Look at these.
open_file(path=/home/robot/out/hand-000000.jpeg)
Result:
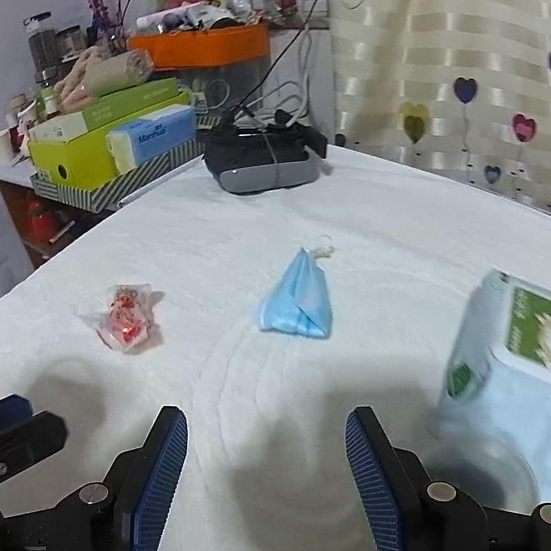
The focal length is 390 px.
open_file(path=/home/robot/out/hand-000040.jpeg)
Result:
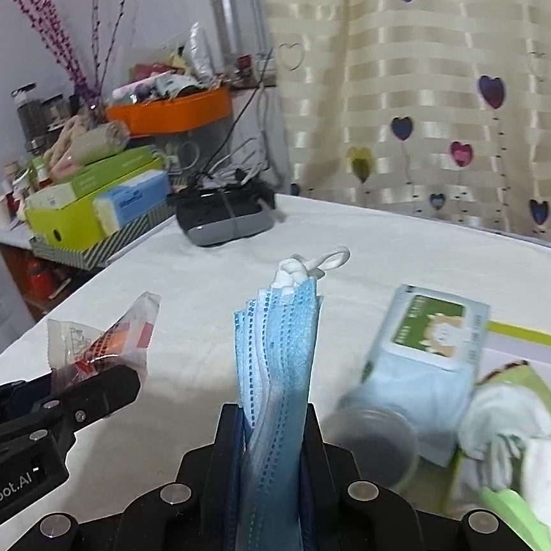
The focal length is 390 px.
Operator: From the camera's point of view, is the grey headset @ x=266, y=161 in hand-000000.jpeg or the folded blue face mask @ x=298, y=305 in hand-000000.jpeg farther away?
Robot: The grey headset
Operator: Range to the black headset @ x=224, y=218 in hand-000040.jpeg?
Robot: About 56.0 cm
